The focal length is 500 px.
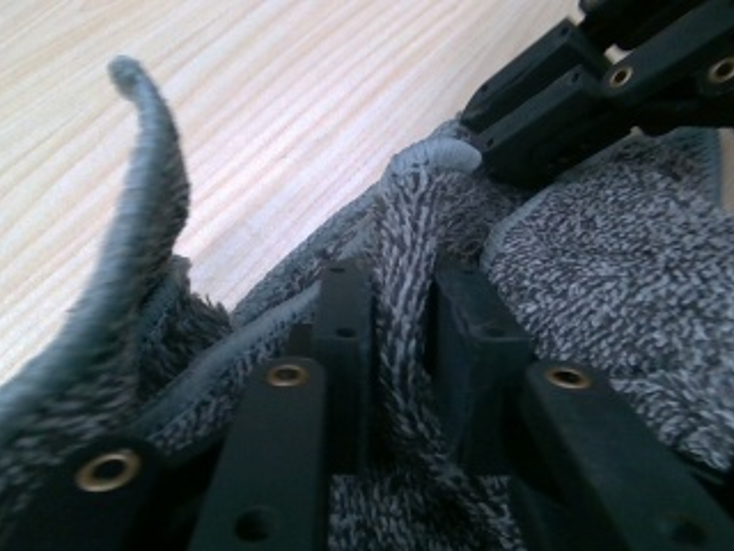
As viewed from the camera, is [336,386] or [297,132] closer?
[336,386]

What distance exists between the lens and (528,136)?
134 mm

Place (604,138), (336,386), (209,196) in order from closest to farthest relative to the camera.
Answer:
(336,386) < (604,138) < (209,196)

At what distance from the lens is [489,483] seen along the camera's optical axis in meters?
0.082

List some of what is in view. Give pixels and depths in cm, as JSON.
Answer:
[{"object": "cloth", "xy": [604, 276], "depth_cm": 9.3}]

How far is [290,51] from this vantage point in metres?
0.199

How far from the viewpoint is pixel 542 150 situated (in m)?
0.136

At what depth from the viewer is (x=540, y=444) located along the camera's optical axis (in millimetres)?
64

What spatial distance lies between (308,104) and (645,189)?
123 mm

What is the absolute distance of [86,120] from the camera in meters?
0.188

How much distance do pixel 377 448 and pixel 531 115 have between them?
0.094 meters

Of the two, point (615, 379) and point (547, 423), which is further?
point (615, 379)

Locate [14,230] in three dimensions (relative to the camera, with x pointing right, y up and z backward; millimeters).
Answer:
(-121, 15, -167)

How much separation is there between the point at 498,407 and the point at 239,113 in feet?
0.500

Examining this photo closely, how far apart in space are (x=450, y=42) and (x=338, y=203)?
8.6 cm

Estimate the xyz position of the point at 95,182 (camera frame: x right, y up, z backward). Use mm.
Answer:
(-97, 33, -174)

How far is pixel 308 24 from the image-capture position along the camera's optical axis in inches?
8.11

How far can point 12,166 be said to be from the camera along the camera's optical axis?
18.0 cm
